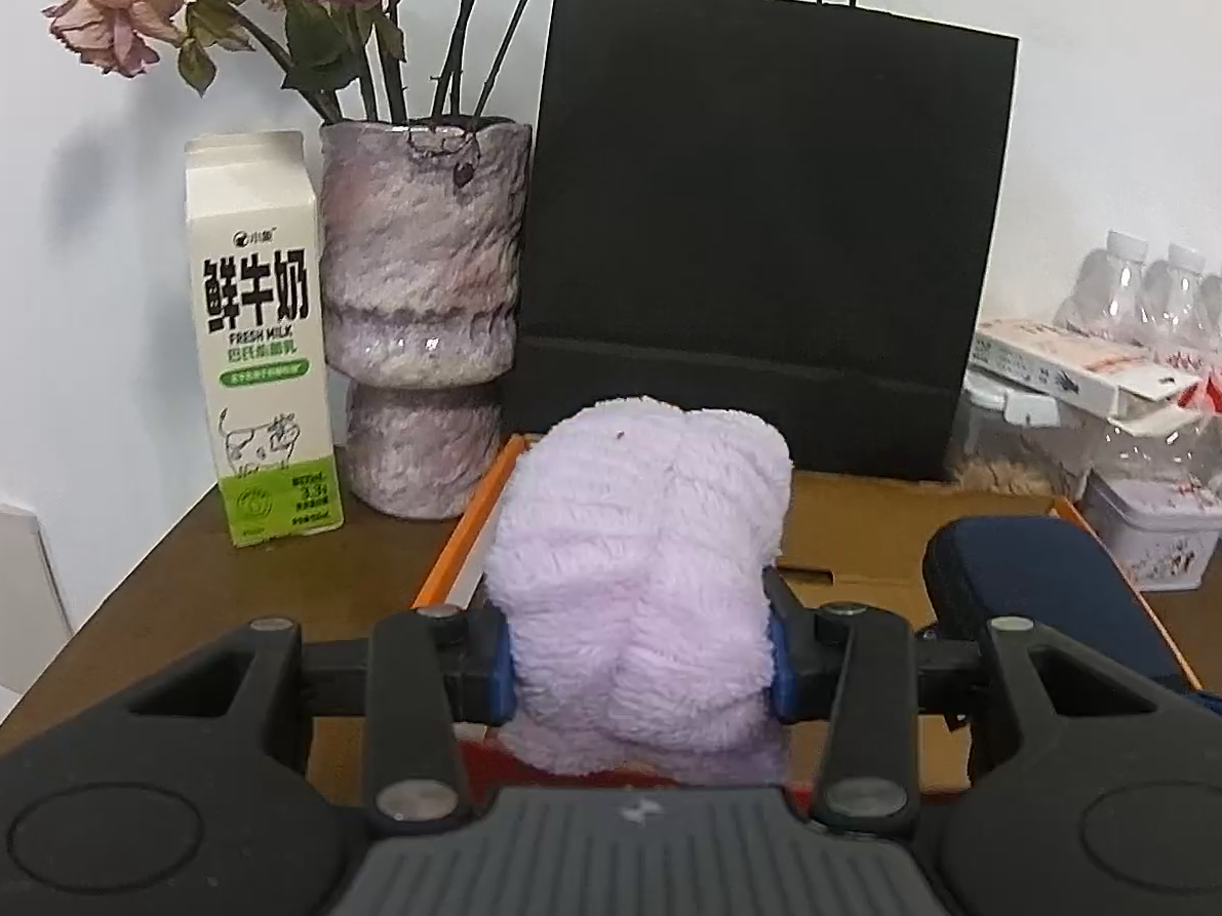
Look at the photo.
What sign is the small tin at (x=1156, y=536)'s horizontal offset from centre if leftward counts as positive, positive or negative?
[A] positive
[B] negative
B
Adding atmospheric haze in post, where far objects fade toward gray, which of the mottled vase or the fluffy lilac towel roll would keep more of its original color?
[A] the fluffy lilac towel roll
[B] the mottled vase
A
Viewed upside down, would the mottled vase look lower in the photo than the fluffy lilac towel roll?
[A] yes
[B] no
A
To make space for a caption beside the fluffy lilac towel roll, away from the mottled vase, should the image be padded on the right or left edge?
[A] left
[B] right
B
